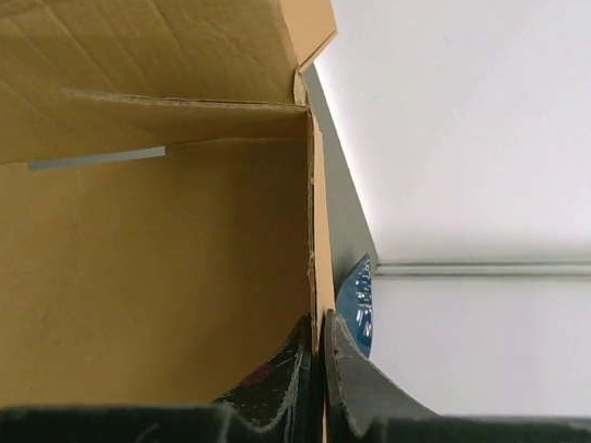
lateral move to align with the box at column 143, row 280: Left: 77 millimeters
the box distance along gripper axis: 33 millimeters
